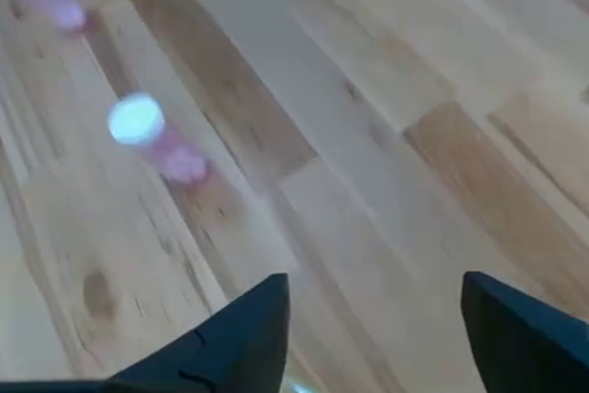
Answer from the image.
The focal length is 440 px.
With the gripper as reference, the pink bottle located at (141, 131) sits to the left.
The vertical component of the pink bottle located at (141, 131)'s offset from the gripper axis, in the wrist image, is 2 cm up.
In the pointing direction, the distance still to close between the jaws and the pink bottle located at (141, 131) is 12 cm.
